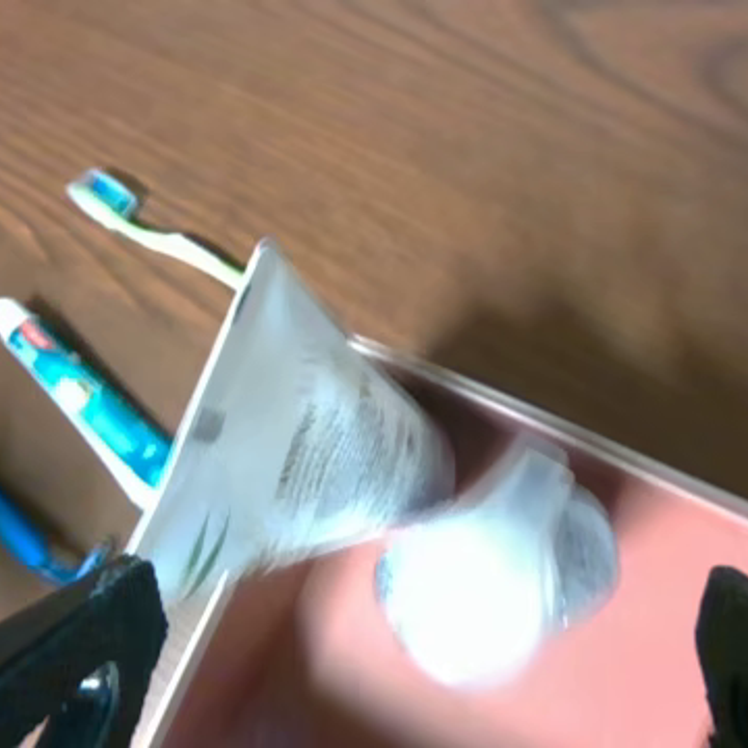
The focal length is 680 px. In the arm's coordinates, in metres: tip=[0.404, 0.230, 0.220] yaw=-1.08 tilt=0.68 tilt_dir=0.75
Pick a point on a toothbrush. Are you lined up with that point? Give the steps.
Toothbrush: pixel (100, 196)
Going straight down, the gripper lands at: (491, 571)
Error right in the picture ~ -0.229 m
Error up in the picture ~ 0.193 m
Picture right, in the arm's axes = (cos(yaw), sin(yaw)) = (cos(-1.08), sin(-1.08)) = (0.471, -0.882)
Picture up, in the arm's axes = (-sin(yaw), cos(yaw)) = (0.882, 0.471)
Move = error right * picture right + error up * picture up = -0.229 * (0.471, -0.882) + 0.193 * (0.882, 0.471) = (0.062, 0.293) m
Goal = tip + move = (0.404, 0.230) + (0.062, 0.293) = (0.466, 0.523) m
Length of the move = sqrt(0.062**2 + 0.293**2) = 0.299 m
Lined up (within 0.02 m)? 0.299 >= 0.02, so no
